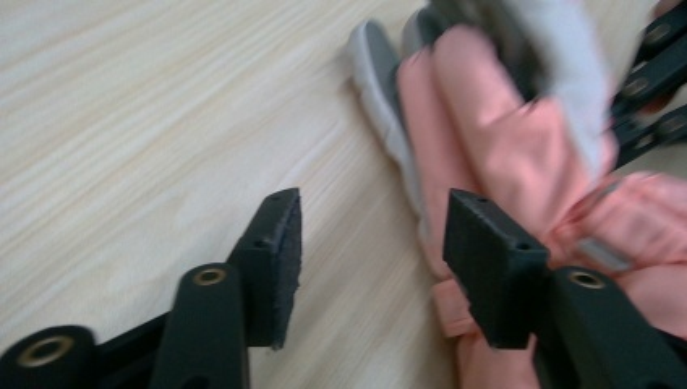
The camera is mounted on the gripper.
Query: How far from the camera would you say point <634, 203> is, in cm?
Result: 11.2
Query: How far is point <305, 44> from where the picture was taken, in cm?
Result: 21.5
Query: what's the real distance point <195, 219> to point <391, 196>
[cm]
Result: 9.5
